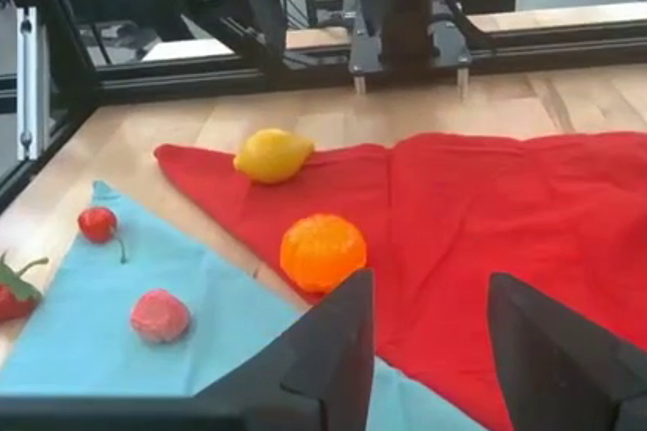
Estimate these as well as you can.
the lemon width (centimeters) = 4
closer: the lemon or the orange = orange
